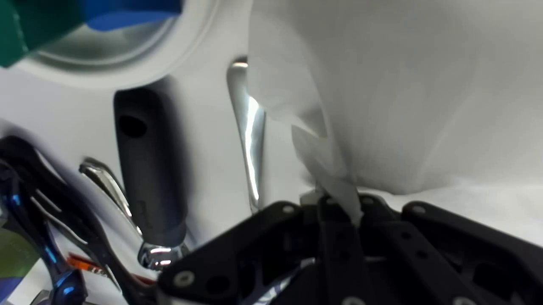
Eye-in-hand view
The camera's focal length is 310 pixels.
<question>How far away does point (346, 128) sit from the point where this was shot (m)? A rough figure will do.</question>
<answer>In this image, the depth of point (346, 128) is roughly 0.15m.</answer>
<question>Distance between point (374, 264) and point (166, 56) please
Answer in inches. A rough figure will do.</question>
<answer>Straight-line distance, point (374, 264) to point (166, 56): 4in.</answer>
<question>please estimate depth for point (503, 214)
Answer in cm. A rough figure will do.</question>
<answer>Point (503, 214) is at a depth of 17cm.</answer>
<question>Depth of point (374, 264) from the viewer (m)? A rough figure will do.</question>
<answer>Point (374, 264) lies at roughly 0.09m from the camera.</answer>
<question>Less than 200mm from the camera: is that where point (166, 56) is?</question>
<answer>Yep.</answer>
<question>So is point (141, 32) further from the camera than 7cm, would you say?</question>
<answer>Yep.</answer>
